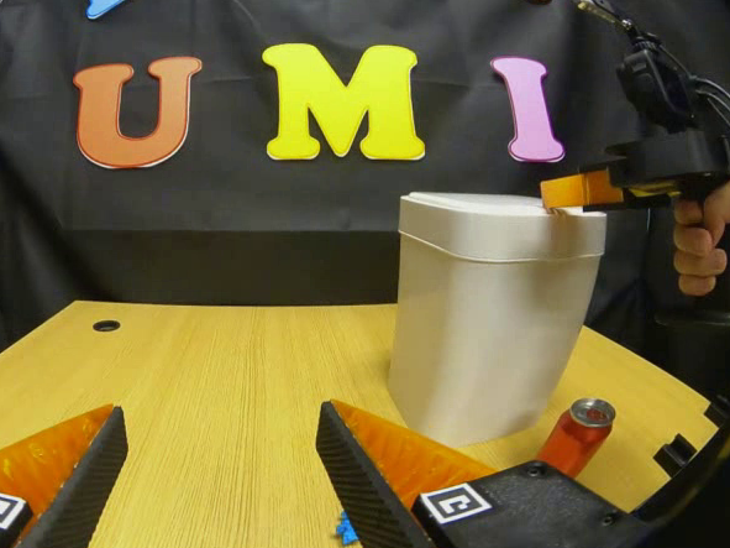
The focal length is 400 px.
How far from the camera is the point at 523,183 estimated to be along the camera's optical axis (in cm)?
84.9

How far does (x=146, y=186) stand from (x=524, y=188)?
2.699 feet

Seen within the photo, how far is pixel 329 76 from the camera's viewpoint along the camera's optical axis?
72.3 centimetres

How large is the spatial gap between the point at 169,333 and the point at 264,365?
19.4 cm

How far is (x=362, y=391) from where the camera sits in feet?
1.626

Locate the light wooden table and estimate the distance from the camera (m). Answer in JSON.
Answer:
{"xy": [206, 387], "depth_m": 0.453}

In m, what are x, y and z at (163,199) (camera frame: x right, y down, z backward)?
(-0.383, -0.165, -0.677)

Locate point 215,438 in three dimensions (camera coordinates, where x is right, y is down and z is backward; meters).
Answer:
(-0.142, 0.200, -0.361)

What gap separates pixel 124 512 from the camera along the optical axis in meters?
0.227

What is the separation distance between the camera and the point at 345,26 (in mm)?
710

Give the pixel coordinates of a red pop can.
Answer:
(576, 433)

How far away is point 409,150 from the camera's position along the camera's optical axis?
0.791 m

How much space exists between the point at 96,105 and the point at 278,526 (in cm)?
84.6

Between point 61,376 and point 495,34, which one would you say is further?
point 495,34

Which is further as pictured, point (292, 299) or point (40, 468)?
point (292, 299)

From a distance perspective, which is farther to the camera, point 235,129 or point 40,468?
point 235,129

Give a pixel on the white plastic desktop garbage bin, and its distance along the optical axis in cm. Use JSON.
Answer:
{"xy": [483, 321], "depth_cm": 34.2}

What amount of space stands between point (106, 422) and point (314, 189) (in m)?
0.697

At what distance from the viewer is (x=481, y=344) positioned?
35.0 centimetres

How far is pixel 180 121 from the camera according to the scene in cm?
65.6

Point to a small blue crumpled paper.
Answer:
(346,530)
